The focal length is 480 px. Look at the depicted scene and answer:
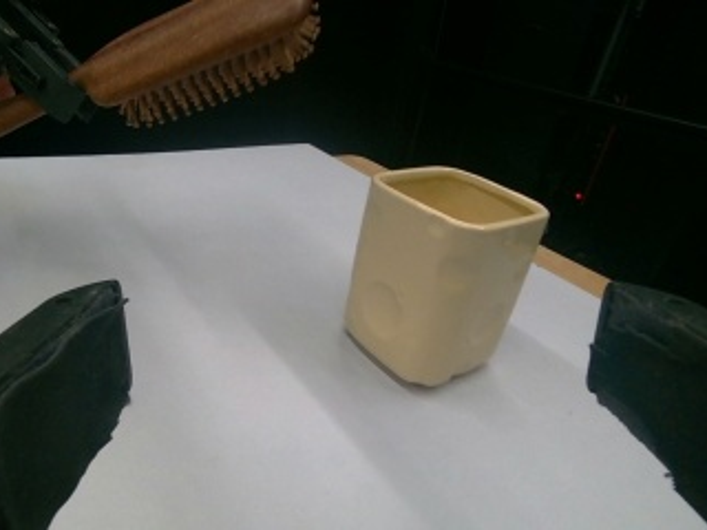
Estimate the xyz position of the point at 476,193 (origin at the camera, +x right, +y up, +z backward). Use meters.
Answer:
(0.077, 0.046, -0.312)

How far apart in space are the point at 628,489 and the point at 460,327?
0.115 m

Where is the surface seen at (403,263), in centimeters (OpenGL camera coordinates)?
(2.6, 0.1, -26.3)

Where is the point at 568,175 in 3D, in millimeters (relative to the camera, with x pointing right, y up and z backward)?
(872, 365, -2024)

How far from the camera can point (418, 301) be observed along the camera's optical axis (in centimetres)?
26.0

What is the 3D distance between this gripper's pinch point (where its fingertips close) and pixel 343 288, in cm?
26.7

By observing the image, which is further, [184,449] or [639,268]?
[639,268]

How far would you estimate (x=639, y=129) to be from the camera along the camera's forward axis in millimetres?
1034

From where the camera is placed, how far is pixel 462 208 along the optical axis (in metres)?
0.320

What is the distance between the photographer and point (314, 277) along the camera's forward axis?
387 mm

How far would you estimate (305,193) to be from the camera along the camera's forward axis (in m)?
0.547

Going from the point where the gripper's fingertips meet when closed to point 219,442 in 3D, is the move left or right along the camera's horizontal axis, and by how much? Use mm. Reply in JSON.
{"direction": "left", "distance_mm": 65}

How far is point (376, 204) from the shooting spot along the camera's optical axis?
0.272 m

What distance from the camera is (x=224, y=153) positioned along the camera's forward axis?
24.60 inches

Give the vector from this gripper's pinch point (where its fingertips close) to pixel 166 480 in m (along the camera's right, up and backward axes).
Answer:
(-0.083, -0.090, -0.095)

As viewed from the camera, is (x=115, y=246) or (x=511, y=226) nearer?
(x=511, y=226)

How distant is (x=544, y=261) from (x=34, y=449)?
530mm

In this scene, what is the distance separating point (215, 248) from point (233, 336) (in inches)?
4.72

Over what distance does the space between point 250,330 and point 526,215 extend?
0.184 metres

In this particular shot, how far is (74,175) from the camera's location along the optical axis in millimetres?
480

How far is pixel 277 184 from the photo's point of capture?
556 millimetres

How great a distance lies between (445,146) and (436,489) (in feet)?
5.042

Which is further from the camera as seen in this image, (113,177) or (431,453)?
(113,177)

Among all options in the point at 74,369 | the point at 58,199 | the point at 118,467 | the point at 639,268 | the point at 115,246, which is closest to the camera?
the point at 74,369

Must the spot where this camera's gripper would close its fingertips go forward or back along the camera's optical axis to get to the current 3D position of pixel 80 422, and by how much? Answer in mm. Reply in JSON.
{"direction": "back", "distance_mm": 44}

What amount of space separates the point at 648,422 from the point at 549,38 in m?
1.551

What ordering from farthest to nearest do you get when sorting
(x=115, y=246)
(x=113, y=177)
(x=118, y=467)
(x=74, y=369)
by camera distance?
1. (x=113, y=177)
2. (x=115, y=246)
3. (x=118, y=467)
4. (x=74, y=369)
